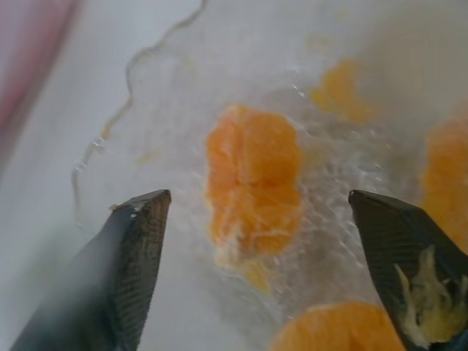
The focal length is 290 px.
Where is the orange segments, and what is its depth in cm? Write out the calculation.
Location: (252, 183)
Endpoints: (253, 283), (255, 109)
Span in the image = sqrt((255 - 253)^2 + (283 - 109)^2) = 174 px
Real span ≈ 7.2 cm
Distance = focal length * real span / span in the image = 290 * 7.2 / 174 = 12.0 cm
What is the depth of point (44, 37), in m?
0.23
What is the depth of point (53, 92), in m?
0.22
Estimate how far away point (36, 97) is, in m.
0.23
